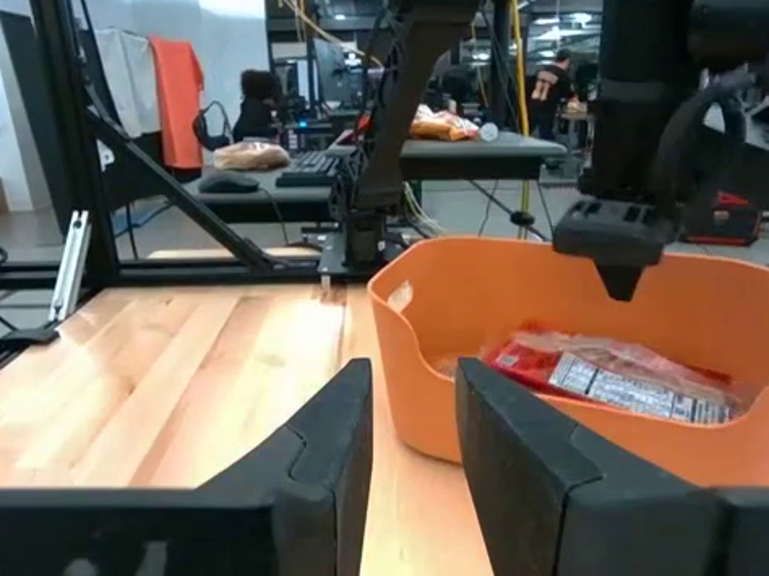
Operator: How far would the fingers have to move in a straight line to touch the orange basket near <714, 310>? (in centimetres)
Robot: ~40.7 cm
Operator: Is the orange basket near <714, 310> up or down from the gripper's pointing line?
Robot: down
